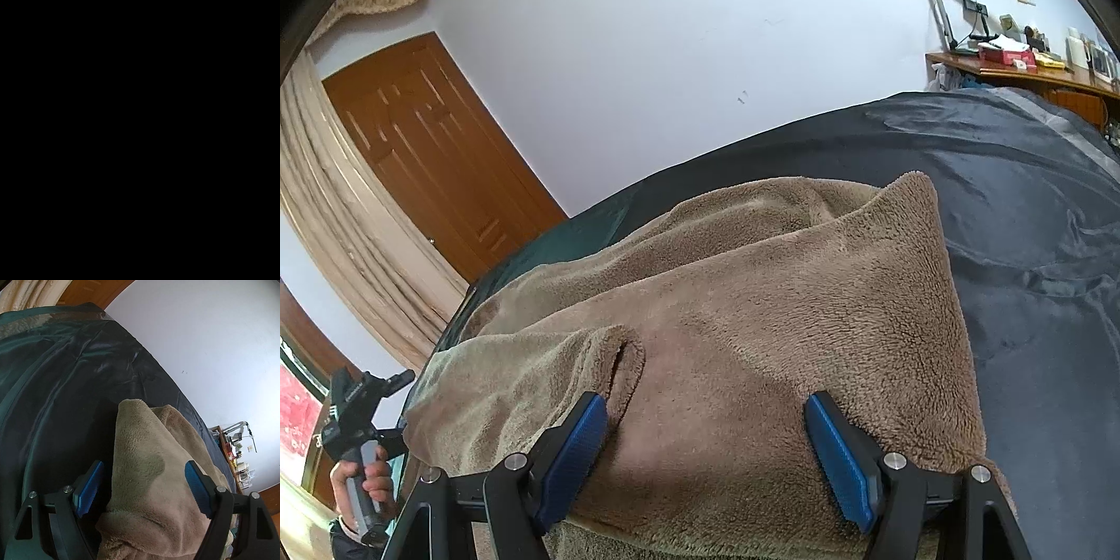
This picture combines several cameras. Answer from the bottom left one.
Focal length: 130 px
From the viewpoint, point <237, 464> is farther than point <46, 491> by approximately 187.5 cm.
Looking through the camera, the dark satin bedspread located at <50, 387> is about 11.4 cm away.
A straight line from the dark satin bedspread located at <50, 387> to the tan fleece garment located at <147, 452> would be 12.1 cm long.
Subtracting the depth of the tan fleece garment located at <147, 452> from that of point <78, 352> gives 4.9 cm.
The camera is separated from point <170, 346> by 129.4 cm.
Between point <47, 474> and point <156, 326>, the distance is 158.6 cm.
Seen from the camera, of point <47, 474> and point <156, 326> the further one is point <156, 326>.
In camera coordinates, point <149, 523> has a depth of 7.4 cm.
